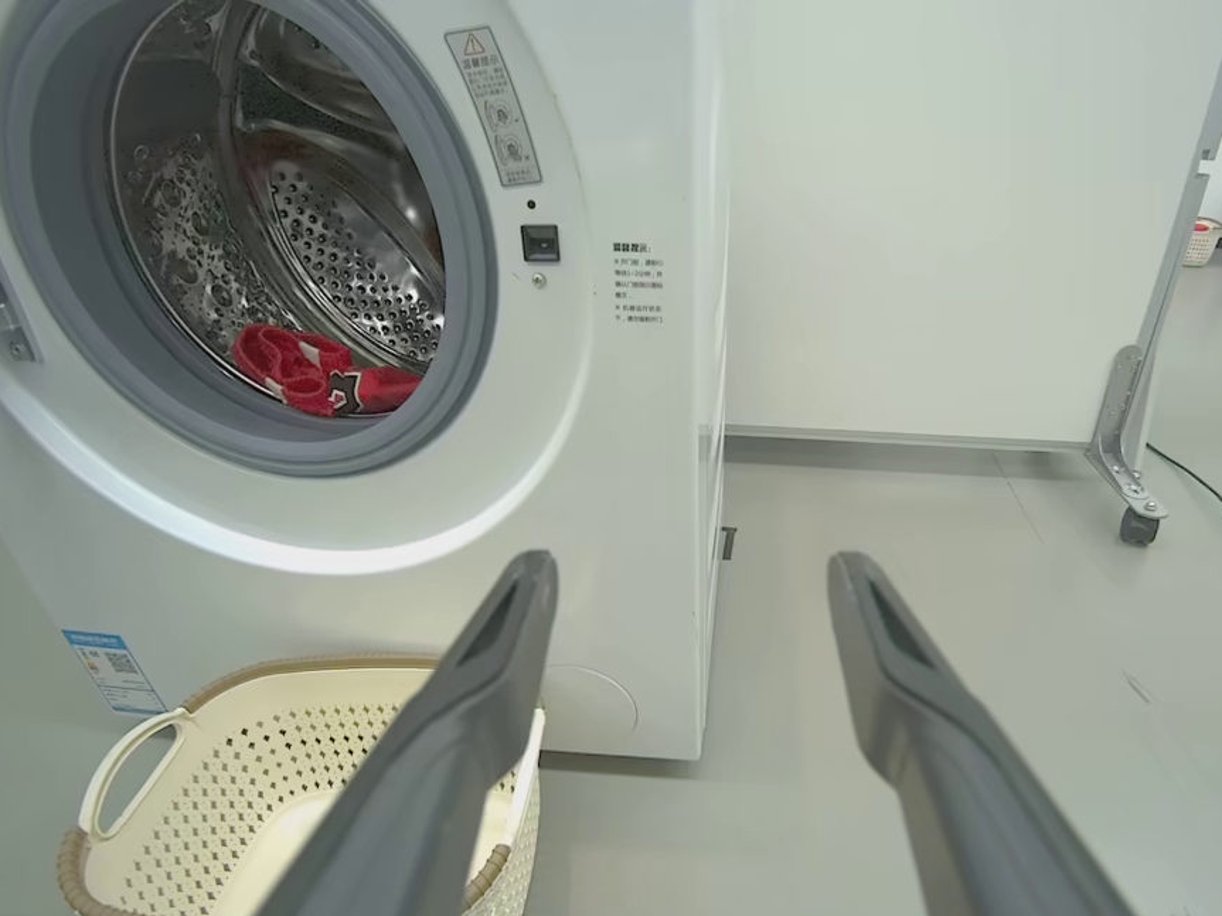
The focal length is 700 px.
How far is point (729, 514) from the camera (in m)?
0.948
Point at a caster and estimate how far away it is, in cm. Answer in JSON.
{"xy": [1140, 525], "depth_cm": 87.7}
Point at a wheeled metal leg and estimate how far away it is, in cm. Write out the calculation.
Location: (1122, 408)
Endpoints: (1112, 369), (1134, 543)
Size in the image = sqrt((1134 - 1112)^2 + (543 - 369)^2) = 175 px
Real size ≈ 24.2 cm
Distance from the camera = focal length * real size / size in the image = 700 * 24.2 / 175 = 96.8 cm
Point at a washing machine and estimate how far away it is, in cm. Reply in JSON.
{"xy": [115, 196], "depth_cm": 46.2}
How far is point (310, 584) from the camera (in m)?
0.510
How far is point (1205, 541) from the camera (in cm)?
88.5
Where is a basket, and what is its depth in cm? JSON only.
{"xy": [172, 872], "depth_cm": 45.8}
